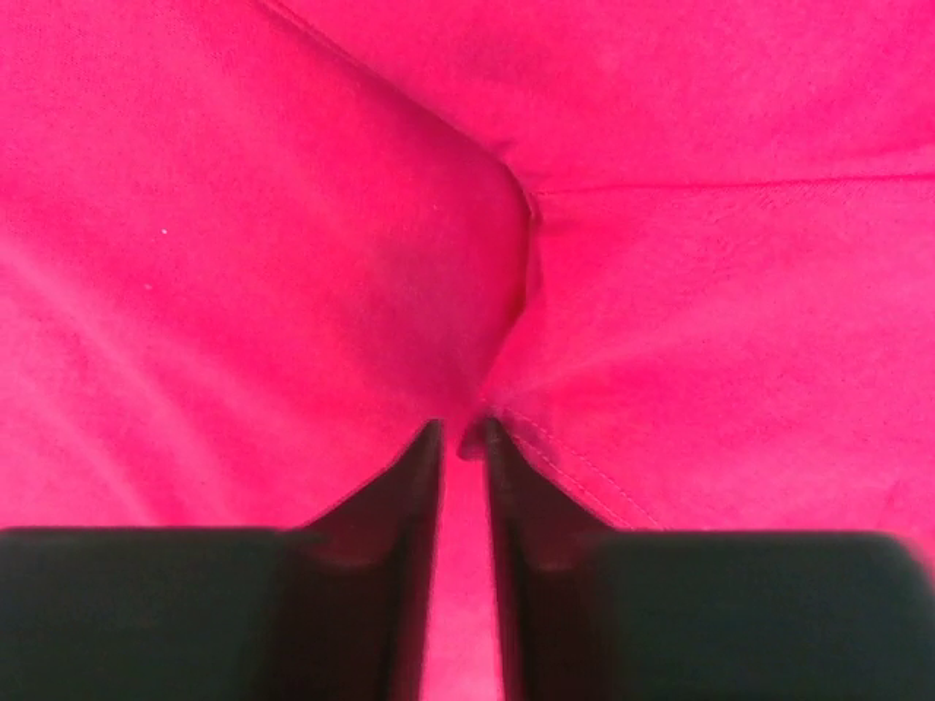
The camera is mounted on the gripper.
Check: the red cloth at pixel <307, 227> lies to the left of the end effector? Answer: Yes.
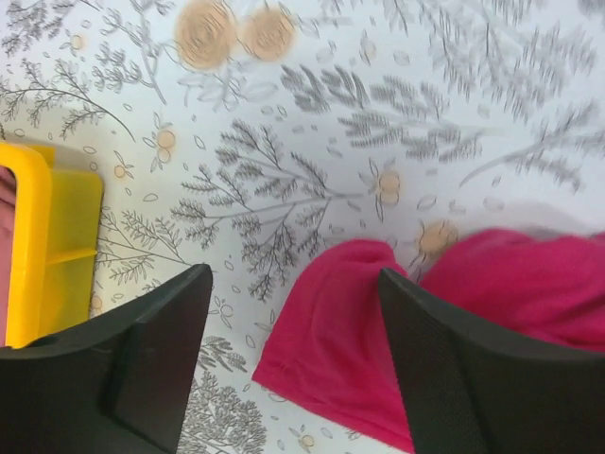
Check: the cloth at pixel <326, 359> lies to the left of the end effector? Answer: No.
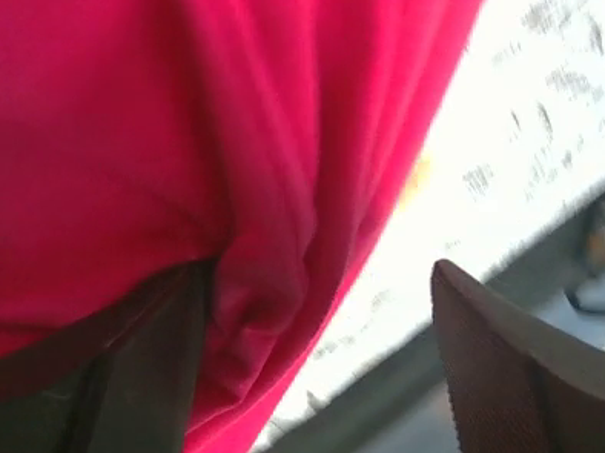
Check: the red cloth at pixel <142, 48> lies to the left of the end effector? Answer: Yes.
